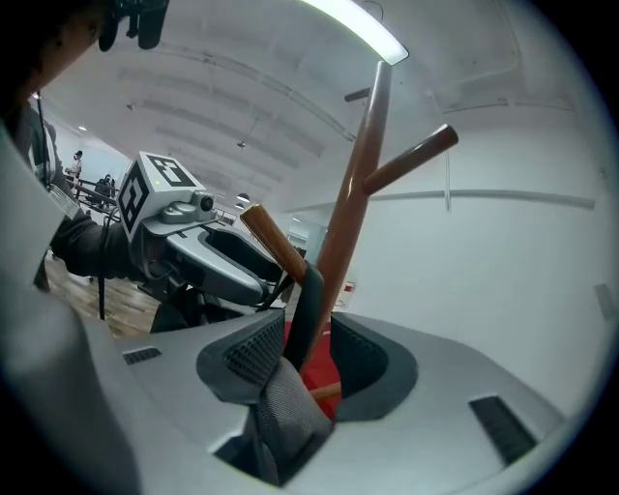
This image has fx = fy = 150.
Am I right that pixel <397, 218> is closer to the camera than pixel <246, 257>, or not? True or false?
False.
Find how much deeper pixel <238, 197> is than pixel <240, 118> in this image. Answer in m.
My estimate is 2.46 metres.
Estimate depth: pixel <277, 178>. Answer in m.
About 4.87 metres from the camera.
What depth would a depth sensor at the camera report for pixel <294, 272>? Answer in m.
I'd say 0.12 metres.
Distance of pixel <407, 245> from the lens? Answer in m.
Looks like 1.11 metres.
